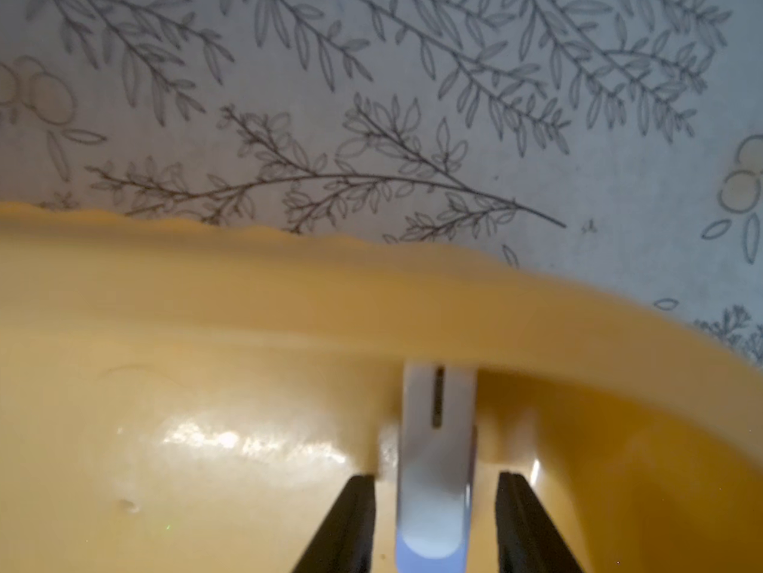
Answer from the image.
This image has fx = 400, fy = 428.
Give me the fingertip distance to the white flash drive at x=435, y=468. 0.5 in
